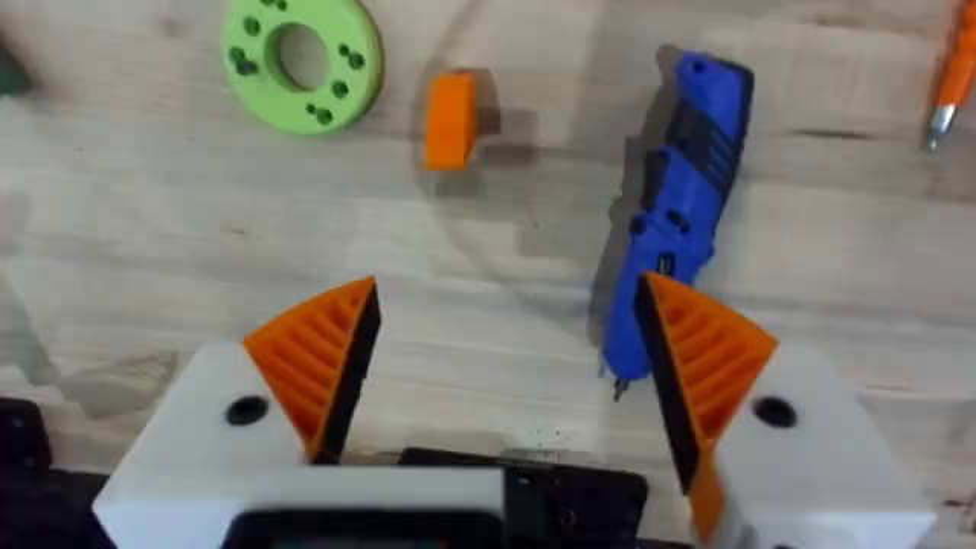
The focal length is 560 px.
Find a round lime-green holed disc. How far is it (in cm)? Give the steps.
Pixel: (302, 112)
Edges: (227, 67), (382, 67)
Apparent size = 382 − 227 = 155 px
Physical size ≈ 8.8 cm
Distance = focal length × physical size ÷ apparent size = 560 × 8.8 ÷ 155 = 31.8 cm
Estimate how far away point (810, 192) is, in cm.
35.4
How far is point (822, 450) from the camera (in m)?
0.10
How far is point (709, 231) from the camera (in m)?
0.33
